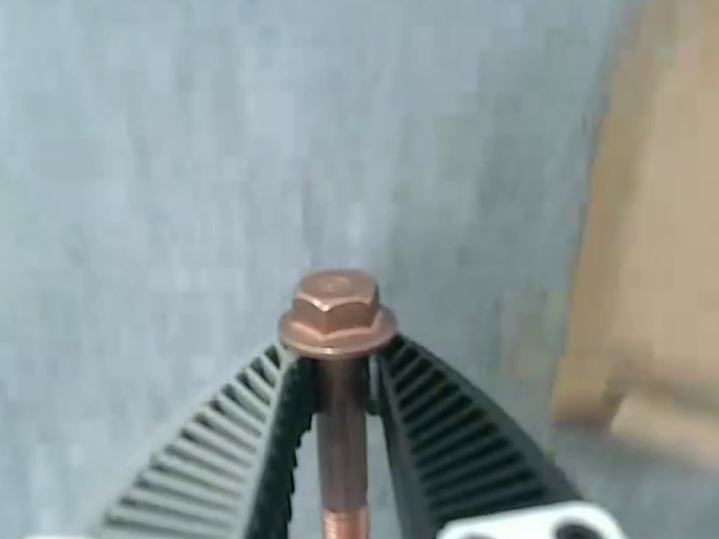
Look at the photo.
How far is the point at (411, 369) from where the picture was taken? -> Close to 11.0 cm.
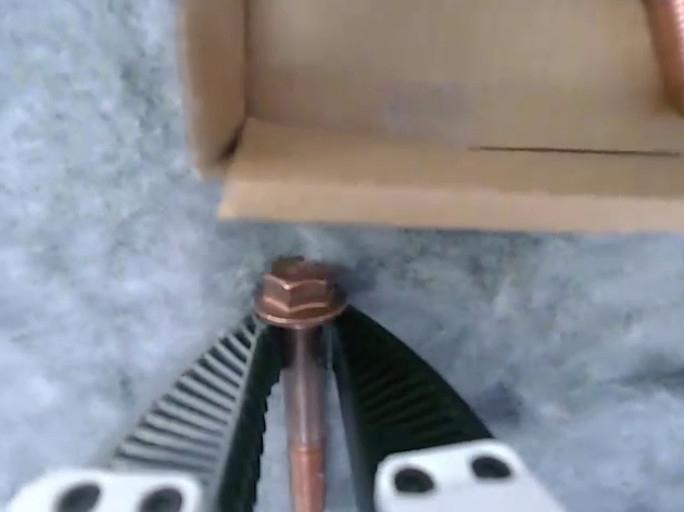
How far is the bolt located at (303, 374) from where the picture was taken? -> Close to 11.9 cm.
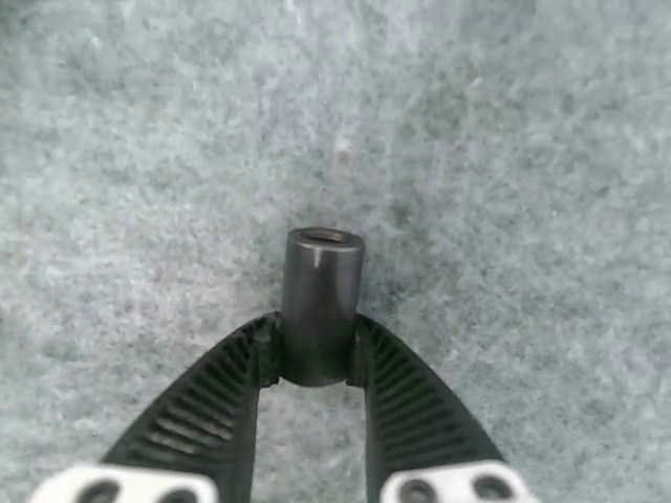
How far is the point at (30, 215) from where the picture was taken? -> Close to 12.2 cm.
